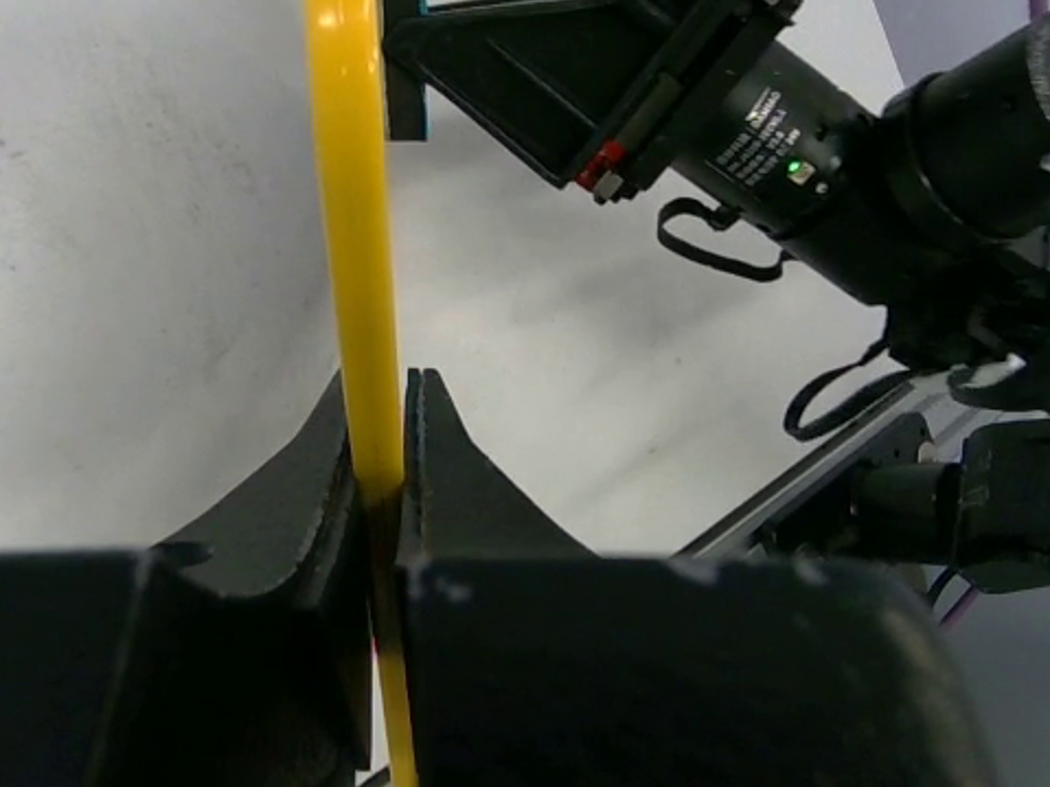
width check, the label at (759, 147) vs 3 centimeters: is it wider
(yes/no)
no
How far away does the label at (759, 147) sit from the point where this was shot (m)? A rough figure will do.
approximately 0.29 meters
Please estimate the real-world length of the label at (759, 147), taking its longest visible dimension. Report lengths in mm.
approximately 27 millimeters
